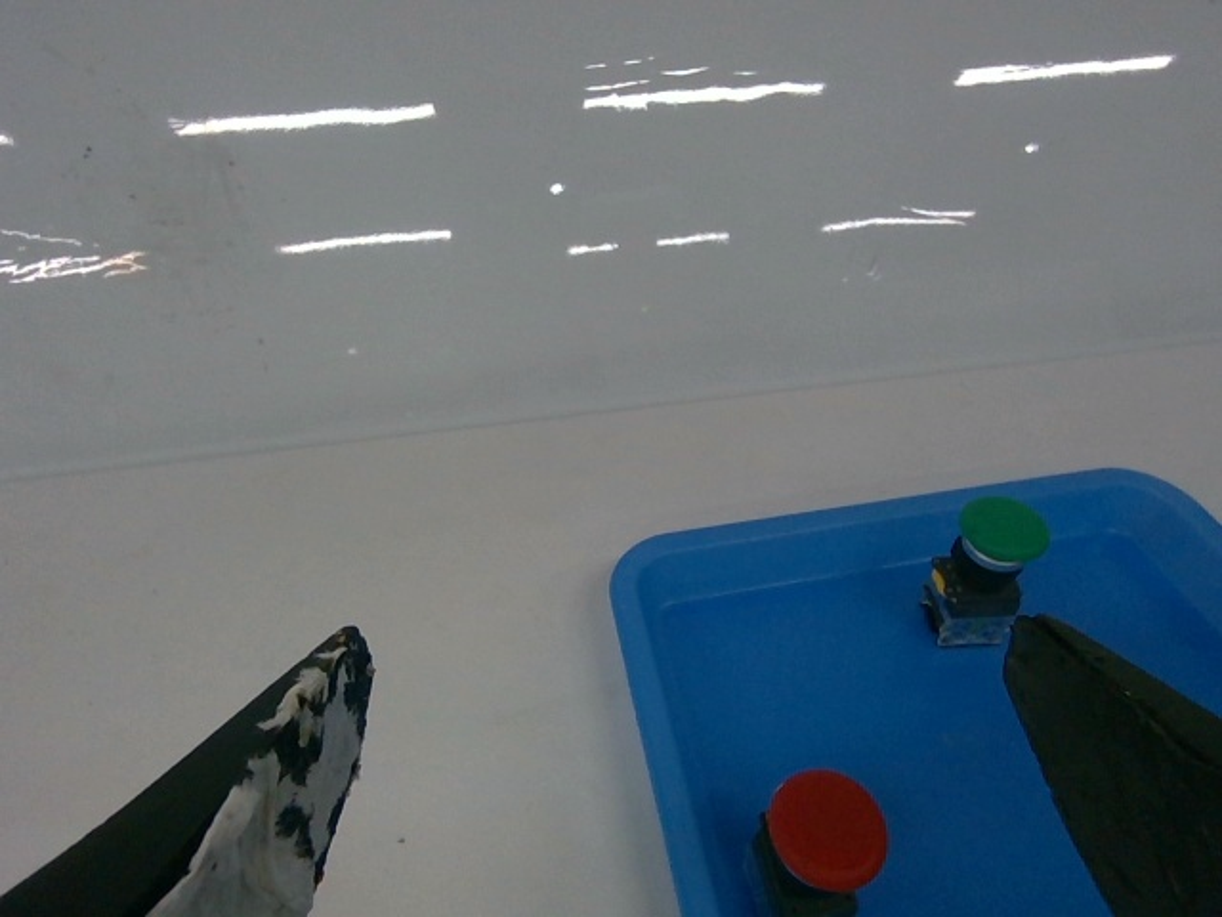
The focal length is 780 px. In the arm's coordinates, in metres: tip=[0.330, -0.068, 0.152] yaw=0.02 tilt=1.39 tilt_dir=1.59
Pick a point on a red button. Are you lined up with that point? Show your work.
Red button: at (827, 831)
Where the gripper would land if it went straight down: below the image
Gap right in the image ≈ 0.054 m
Gap up in the image ≈ 0.053 m
Image right, in the arm's axes = (cos(yaw), sin(yaw)) = (cos(0.02), sin(0.02)) = (1.000, 0.020)
Image up, in the arm's axes = (-sin(yaw), cos(yaw)) = (-0.020, 1.000)
Move = gap right × image right + gap up × image up = 0.054 × (1.000, 0.020) + 0.053 × (-0.020, 1.000) = (0.053, 0.054) m
Goal = tip + move = (0.330, -0.068) + (0.053, 0.054) = (0.383, -0.014) m
Distance to move = √(0.053² + 0.054²) = 0.076 m
Lined up (within 0.02 m)? 0.076 ≥ 0.02, so no
